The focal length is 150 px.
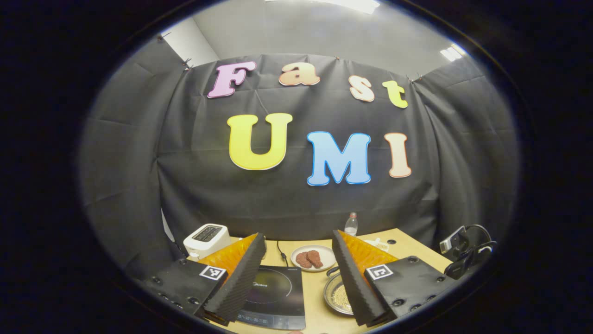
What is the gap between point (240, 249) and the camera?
104mm

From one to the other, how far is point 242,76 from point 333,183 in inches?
38.18

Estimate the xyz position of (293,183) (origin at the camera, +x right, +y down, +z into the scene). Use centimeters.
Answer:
(-1.5, 7.9, 72.5)

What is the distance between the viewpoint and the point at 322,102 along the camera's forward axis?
0.76 m

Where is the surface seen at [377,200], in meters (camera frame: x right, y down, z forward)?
(0.467, 0.206, 0.736)

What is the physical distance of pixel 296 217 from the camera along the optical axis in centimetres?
73.3

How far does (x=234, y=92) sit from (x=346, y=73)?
2.550 feet

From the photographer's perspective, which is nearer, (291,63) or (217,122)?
(217,122)

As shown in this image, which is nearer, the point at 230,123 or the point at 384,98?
the point at 230,123

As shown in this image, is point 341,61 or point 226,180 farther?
point 341,61

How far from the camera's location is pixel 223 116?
701 mm

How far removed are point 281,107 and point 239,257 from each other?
31.47 inches

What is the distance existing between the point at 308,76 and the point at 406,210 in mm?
1188

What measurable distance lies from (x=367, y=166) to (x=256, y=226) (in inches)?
27.74

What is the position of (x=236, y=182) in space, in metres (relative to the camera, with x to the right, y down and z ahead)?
(-0.302, 0.079, 0.705)

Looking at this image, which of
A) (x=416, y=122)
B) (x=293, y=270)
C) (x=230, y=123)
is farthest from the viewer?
(x=416, y=122)

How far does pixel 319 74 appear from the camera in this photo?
78.9 centimetres

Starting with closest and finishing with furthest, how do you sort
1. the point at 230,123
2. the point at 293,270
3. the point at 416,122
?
the point at 293,270 → the point at 230,123 → the point at 416,122

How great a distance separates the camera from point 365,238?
68.3 centimetres

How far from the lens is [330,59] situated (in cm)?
81.9

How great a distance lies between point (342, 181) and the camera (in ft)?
2.39

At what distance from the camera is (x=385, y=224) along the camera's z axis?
0.74 metres

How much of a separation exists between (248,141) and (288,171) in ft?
0.88
